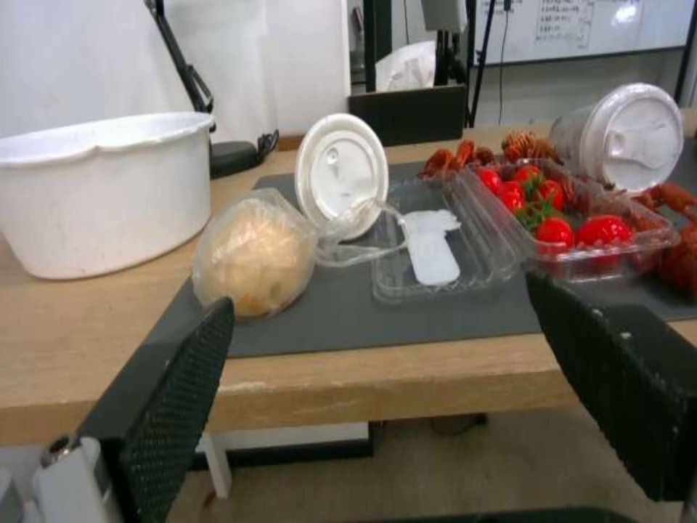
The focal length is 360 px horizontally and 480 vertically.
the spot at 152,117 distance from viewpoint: 18.9 inches
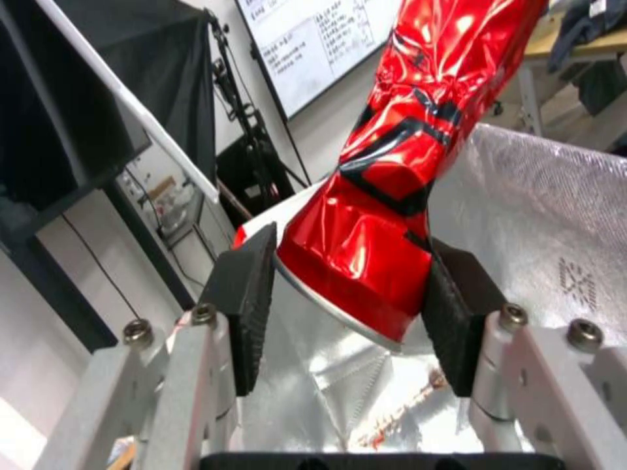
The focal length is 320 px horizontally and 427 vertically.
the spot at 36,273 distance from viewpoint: 25.4 inches
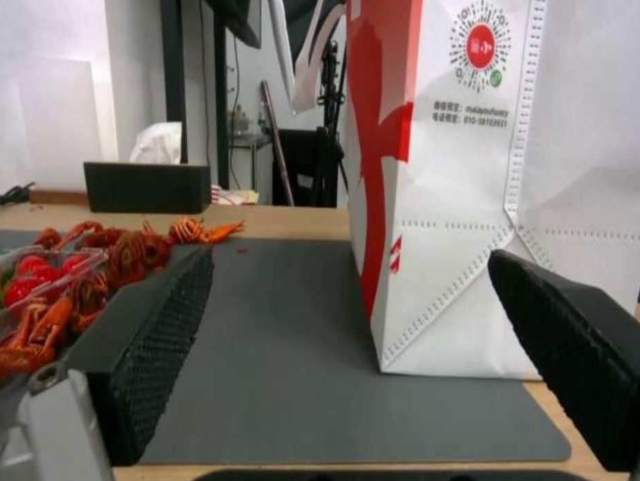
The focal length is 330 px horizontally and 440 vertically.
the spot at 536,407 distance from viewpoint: 9.6 inches
